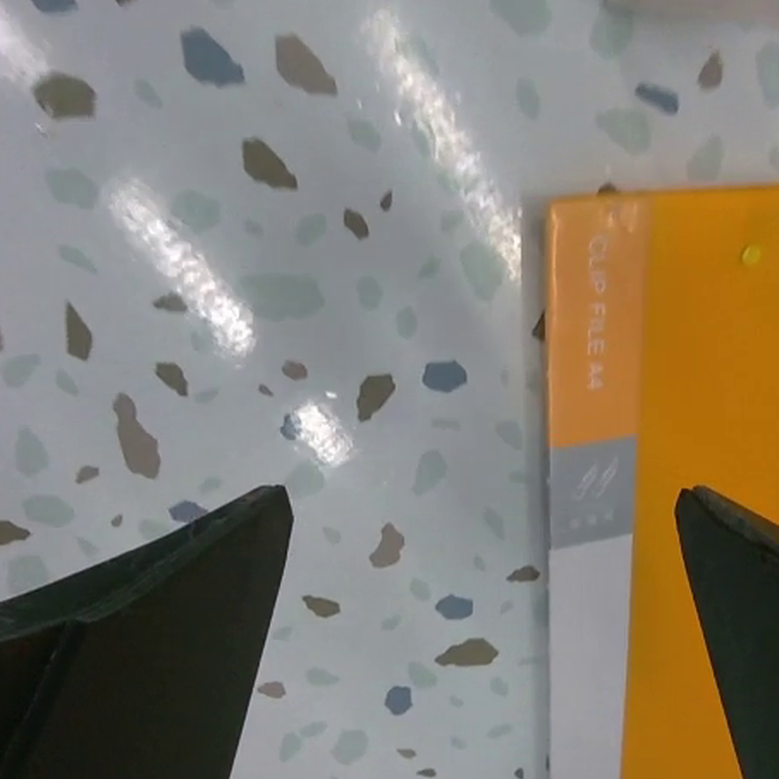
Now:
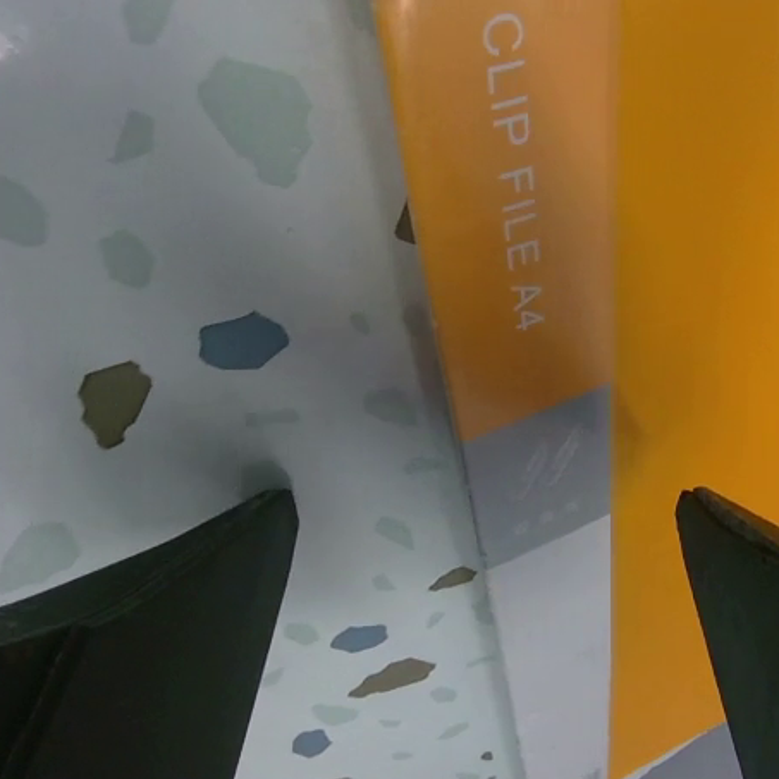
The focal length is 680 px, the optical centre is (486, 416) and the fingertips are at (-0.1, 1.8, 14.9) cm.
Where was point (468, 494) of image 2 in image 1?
[545, 495]
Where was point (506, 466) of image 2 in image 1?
[572, 474]
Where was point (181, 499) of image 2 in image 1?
[388, 464]
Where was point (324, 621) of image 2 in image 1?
[436, 583]
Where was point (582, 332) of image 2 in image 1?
[622, 401]
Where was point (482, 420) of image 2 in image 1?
[562, 438]
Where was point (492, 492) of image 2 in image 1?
[561, 490]
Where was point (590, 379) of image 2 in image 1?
[624, 429]
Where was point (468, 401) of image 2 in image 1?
[556, 424]
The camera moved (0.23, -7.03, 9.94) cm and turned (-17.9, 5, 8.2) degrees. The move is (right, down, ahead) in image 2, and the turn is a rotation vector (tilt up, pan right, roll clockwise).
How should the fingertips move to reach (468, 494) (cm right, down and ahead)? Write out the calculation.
Match in image 1: (545, 495)
Lens distortion: small
Corrected for the turn = (545, 495) rotated by (17.9, -5, -8.2) degrees = (481, 276)
Disparity in y = 276 - 494 = -218 px
Pixels from centre = 276 - 416 = -140 px
Depth = (focal length * move down - pixels from centre * move ahead) / disparity = (680 * (-7.03) - (-140) * 9.94) / (-218) = (-4780.4 - (-1391.6)) / (-218) = -3388.8 / (-218) = 15.5 cm
Right of the camera = (x - centre x) * depth / focal length = (468 - 486) * 15.5 / 680 = -0.4 cm
Down from the camera = (y - centre y) * depth / focal length = (494 - 416) * 15.5 / 680 = 1.8 cm
Offset = (right, down, depth) - fingertips = (-0.4, 1.8, 15.5) - (-0.1, 1.8, 14.9) = (-0.3, 0.0, 0.6) cm
Between the fingers? yes
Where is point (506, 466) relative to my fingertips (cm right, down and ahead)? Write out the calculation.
Match in image 1: (572, 474)
Lens distortion: small
Corrected for the turn = (572, 474) rotated by (17.9, -5, -8.2) degrees = (505, 251)
Disparity in y = 251 - 466 = -215 px
Pixels from centre = 251 - 416 = -165 px
Depth = (focal length * move down - pixels from centre * move ahead) / disparity = (680 * (-7.03) - (-165) * 9.94) / (-215) = (-4780.4 - (-1640.1)) / (-215) = -3140.3 / (-215) = 14.6 cm
Right of the camera = (x - centre x) * depth / focal length = (506 - 486) * 14.6 / 680 = 0.4 cm
Down from the camera = (y - centre y) * depth / focal length = (466 - 416) * 14.6 / 680 = 1.1 cm
Offset = (right, down, depth) - fingertips = (0.4, 1.1, 14.6) - (-0.1, 1.8, 14.9) = (0.5, -0.7, -0.3) cm
Between the fingers? yes
